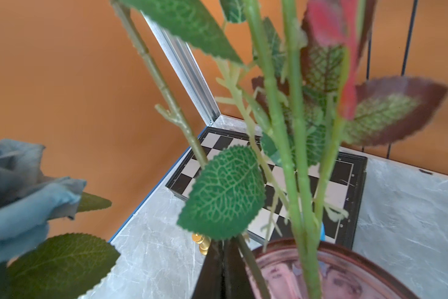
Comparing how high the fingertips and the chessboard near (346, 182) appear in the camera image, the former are lower.
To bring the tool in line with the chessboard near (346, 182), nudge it right.
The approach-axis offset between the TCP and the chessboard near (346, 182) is 16.1 cm.
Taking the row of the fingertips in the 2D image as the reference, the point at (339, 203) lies above it.
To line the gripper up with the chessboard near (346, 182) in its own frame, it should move 16.9 cm right and 10.2 cm down.
